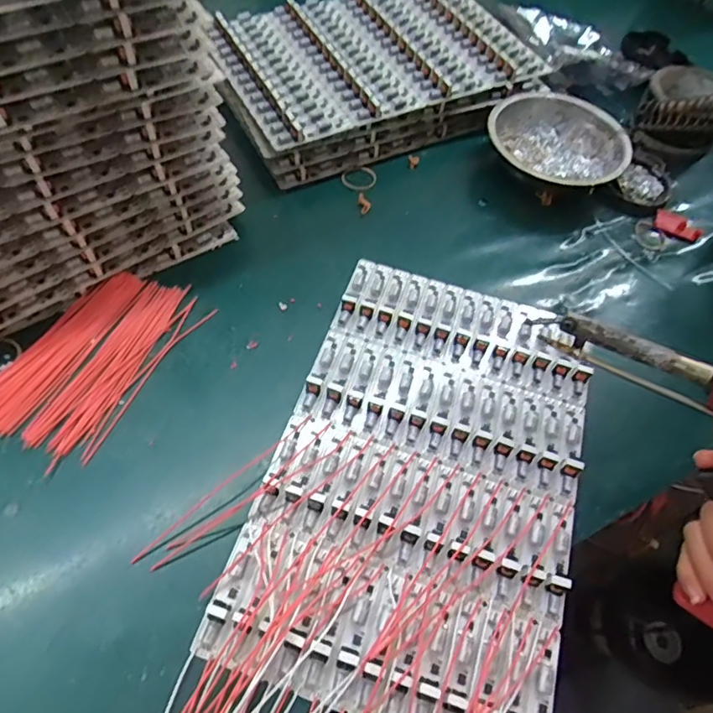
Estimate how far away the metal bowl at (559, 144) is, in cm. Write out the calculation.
Edge pixels: (488, 116), (630, 163)
Actual size ≈ 14.5 cm
Apparent size = sqrt((630 - 488)^2 + (163 - 116)^2) = 150 px
Focal length ≈ 530 px
Distance = focal length * actual size / apparent size = 530 * 14.5 / 150 = 51.2 cm
